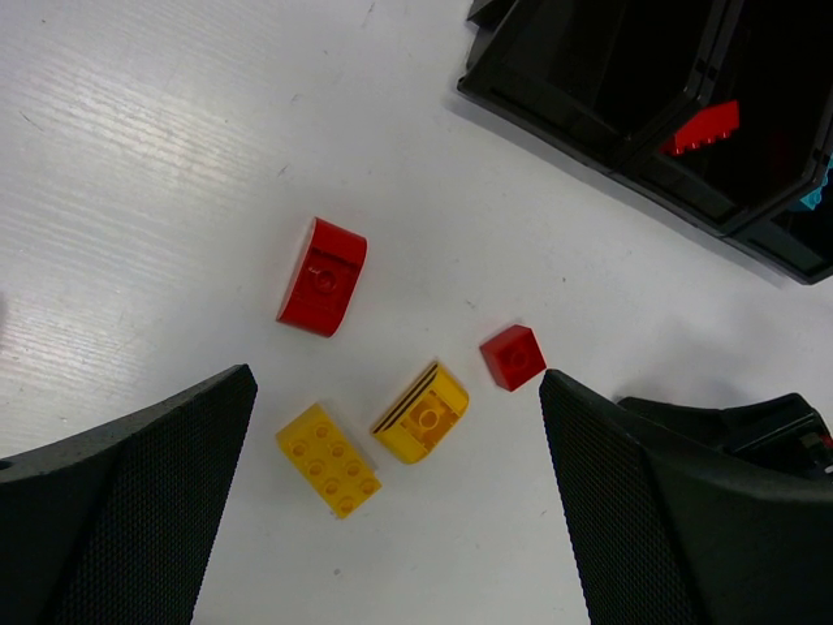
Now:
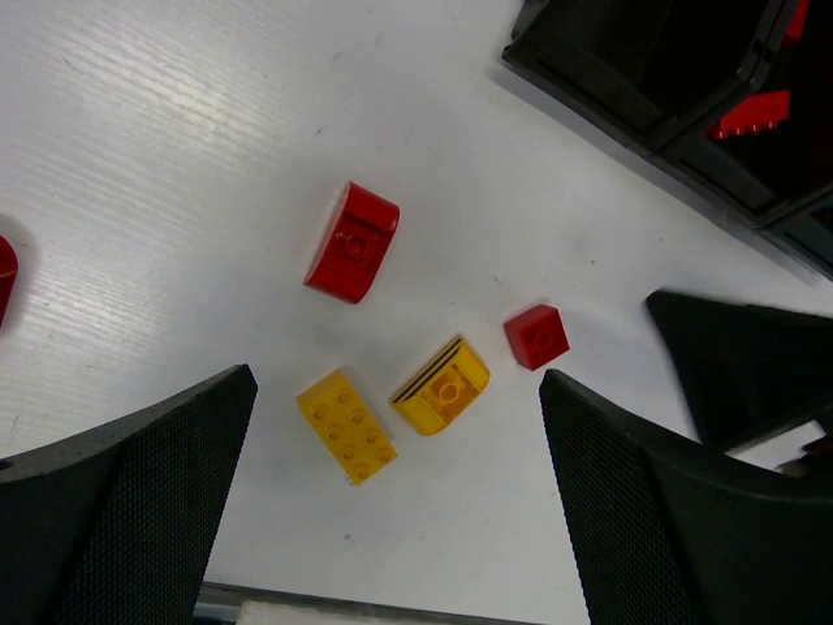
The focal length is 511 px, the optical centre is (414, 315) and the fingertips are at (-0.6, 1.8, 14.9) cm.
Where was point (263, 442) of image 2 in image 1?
[245, 480]
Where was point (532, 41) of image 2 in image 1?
[485, 71]
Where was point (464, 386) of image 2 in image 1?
[443, 411]
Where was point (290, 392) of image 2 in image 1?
[270, 430]
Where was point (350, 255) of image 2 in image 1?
[320, 290]
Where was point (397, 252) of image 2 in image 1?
[367, 283]
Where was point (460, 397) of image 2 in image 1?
[440, 423]
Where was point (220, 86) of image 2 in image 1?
[182, 133]
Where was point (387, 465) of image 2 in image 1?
[371, 496]
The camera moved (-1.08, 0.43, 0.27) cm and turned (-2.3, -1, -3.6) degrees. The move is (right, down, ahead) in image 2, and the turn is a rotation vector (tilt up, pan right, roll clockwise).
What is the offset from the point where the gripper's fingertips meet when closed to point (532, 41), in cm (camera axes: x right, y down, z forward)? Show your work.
Same point in image 1: (485, 71)
Lens distortion: small, but there's too little parallax to triangulate reliably
Depth ≈ 26.7 cm
Right of the camera ≈ 6.3 cm
Down from the camera ≈ -14.5 cm
Offset = (right, down, depth) - fingertips = (6.3, -14.5, 26.7) - (-0.6, 1.8, 14.9) = (6.9, -16.3, 11.8) cm
Would closing now pinch that exact spot? no
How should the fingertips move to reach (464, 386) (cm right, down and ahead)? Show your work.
Same point in image 1: (443, 411)
Lens distortion: small
With the camera's turn undone = (443, 411) rotated by (2.3, 1, 3.6) degrees = (446, 392)
Shift in x = 446 - 464 = -18 px
Pixels from centre = 446 - 414 = 32 px
Depth = (focal length * move right - pixels from centre * move ahead) / shift = (511 * (-1.08) - 32 * 0.27) / (-18) = (-551.88 - 8.64) / (-18) = -560.52 / (-18) = 31.1 cm
Right of the camera = (x - centre x) * depth / focal length = (464 - 414) * 31.1 / 511 = 3.0 cm
Down from the camera = (y - centre y) * depth / focal length = (386 - 315) * 31.1 / 511 = 4.3 cm
Offset = (right, down, depth) - fingertips = (3.0, 4.3, 31.1) - (-0.6, 1.8, 14.9) = (3.6, 2.5, 16.2) cm
Would closing now pinch that exact spot? no
